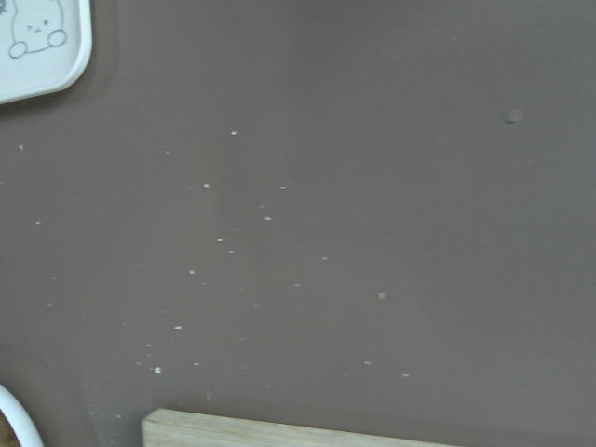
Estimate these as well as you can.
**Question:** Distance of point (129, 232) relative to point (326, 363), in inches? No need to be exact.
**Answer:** 7 in

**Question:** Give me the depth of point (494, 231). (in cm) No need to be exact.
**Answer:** 23 cm

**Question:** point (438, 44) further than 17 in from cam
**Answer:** no

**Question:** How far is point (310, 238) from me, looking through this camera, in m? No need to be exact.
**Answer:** 0.26 m

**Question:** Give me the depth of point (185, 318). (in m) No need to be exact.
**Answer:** 0.30 m

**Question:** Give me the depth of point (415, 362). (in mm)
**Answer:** 244 mm

